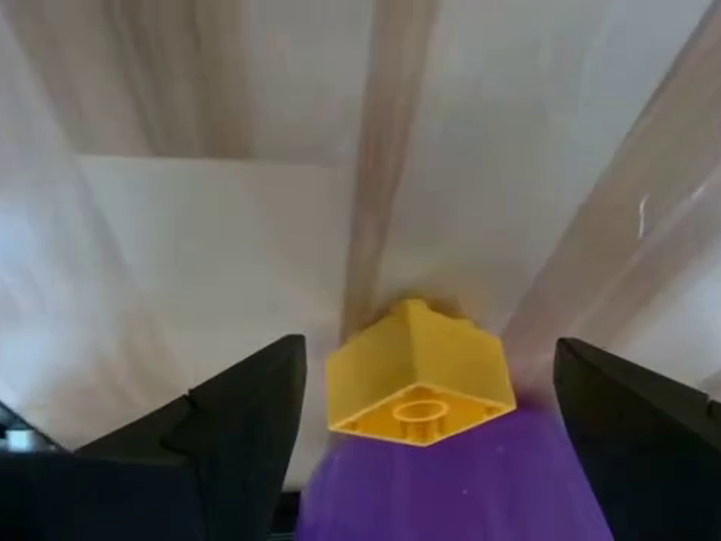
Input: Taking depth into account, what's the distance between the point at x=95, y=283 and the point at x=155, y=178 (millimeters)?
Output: 37 mm.
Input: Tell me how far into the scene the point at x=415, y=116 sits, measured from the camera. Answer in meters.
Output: 0.073 m.
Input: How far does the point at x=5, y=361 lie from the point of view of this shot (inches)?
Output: 5.2 in.
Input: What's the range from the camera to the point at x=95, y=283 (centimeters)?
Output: 10.5 cm.
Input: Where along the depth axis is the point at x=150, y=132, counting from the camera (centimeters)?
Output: 7.4 cm.
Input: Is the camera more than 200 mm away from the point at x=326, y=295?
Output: Nope.
